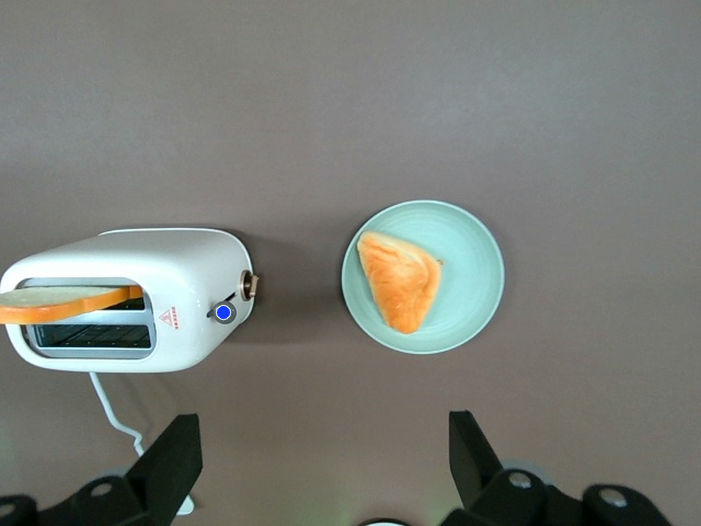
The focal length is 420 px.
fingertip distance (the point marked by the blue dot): 29.6 centimeters
